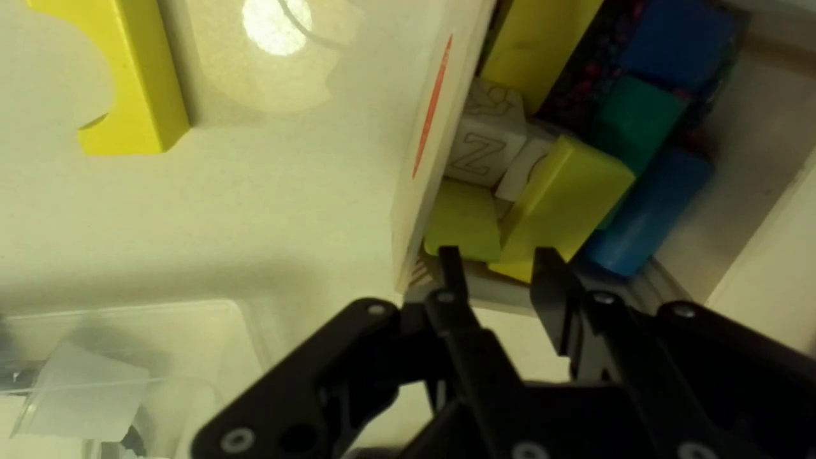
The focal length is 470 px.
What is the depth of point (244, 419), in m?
0.084
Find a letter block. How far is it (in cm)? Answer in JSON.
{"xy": [480, 150], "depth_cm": 17.4}
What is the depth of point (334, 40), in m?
0.189
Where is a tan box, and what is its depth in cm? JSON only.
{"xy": [411, 223], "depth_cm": 16.9}
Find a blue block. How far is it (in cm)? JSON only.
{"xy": [650, 210], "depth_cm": 19.6}
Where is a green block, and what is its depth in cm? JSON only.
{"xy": [637, 120], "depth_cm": 17.6}
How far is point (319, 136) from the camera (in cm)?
20.9
